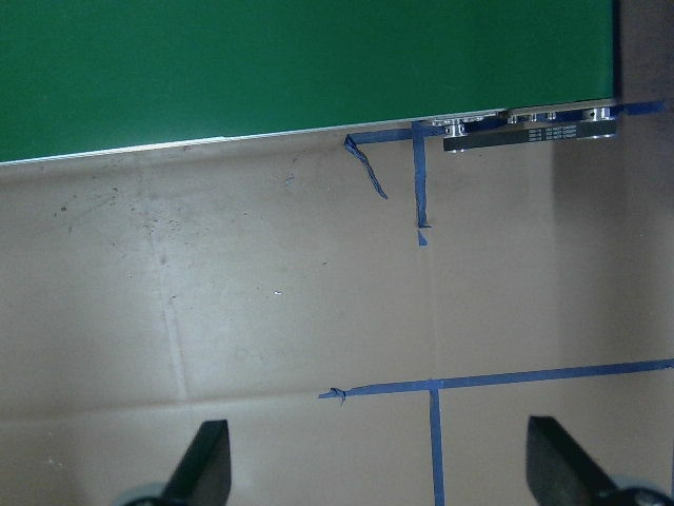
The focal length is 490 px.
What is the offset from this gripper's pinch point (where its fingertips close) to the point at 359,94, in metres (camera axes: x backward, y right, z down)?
(-0.197, 0.003, -0.173)

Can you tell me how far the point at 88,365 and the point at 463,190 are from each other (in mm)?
399

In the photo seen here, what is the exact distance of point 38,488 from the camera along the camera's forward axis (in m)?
0.513

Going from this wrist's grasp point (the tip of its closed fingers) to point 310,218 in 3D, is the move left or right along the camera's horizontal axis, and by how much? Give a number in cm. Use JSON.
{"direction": "left", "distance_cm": 3.8}

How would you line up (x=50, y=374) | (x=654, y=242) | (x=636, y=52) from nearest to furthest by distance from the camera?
(x=636, y=52)
(x=654, y=242)
(x=50, y=374)

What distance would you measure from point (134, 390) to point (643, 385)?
50.0 centimetres

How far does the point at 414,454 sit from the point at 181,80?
1.325ft

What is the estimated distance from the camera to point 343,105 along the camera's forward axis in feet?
1.178

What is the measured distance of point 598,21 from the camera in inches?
13.57

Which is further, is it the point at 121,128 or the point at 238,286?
the point at 238,286

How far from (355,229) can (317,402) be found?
0.177 m

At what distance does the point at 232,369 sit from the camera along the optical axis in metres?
0.481

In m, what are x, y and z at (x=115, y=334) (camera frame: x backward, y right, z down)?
(-0.477, -0.218, 0.080)

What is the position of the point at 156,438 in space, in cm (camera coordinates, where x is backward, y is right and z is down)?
(-49.7, -18.6, 18.8)

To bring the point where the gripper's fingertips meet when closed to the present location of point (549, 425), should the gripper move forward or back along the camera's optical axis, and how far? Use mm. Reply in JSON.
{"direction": "back", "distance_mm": 24}

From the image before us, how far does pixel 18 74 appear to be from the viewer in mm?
363

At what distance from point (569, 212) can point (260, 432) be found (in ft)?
1.194

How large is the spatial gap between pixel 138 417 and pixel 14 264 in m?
0.191

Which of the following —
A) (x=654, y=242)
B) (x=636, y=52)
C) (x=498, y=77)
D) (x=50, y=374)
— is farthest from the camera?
(x=50, y=374)

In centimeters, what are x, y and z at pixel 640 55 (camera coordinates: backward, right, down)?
(-41.5, 25.7, -16.8)

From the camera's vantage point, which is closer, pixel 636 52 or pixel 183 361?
pixel 636 52

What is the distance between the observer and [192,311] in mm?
470

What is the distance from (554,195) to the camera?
0.441 meters

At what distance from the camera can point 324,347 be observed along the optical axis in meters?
0.474

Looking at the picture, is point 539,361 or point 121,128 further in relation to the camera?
point 539,361

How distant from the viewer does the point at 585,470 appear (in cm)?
11.3

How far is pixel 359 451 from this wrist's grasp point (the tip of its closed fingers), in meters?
0.363
